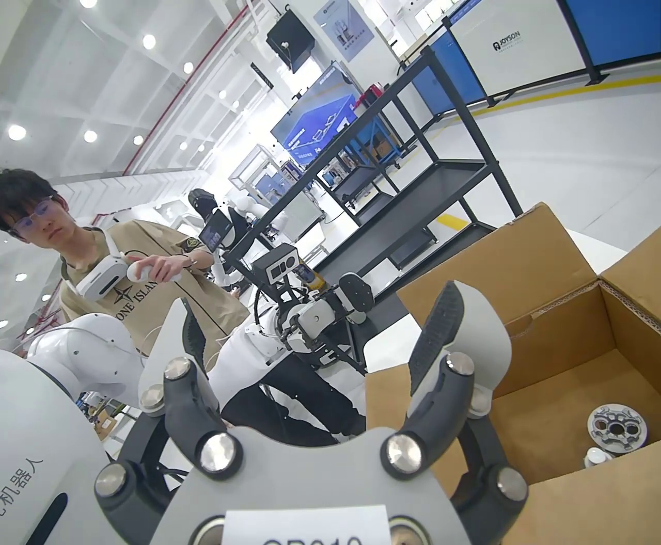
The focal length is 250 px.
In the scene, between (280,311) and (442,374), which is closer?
(442,374)

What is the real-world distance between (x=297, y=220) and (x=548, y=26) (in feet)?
10.351

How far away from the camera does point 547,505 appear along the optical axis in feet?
0.673

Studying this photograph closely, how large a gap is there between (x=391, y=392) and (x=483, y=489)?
0.349 m

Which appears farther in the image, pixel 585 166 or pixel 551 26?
pixel 551 26

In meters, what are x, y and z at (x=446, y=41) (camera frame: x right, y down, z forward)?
(1.295, -2.552, 2.489)

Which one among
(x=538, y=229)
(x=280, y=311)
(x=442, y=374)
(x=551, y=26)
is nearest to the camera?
(x=442, y=374)

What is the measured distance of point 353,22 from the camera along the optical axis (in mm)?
2862

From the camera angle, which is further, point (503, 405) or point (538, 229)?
point (503, 405)

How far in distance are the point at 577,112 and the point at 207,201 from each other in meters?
2.826

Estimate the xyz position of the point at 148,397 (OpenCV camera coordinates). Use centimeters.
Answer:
(-5.7, 3.9, 7.7)

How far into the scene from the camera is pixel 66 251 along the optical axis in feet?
2.454

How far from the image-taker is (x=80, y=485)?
25.2 cm

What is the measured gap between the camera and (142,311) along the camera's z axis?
75.5cm

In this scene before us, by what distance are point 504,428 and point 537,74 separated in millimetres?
3213

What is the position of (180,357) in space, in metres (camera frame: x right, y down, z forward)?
(-0.050, 0.028, 0.084)

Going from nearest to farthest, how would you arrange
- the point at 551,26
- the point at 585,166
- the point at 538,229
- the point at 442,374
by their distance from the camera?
the point at 442,374
the point at 538,229
the point at 585,166
the point at 551,26

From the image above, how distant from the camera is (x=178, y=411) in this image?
6.9 centimetres

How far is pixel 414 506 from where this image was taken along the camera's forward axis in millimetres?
54

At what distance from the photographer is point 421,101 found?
10.755 feet

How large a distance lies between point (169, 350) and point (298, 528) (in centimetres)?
7.0

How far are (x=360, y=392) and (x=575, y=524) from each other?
142.3 centimetres

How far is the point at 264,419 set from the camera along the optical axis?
96.0 cm
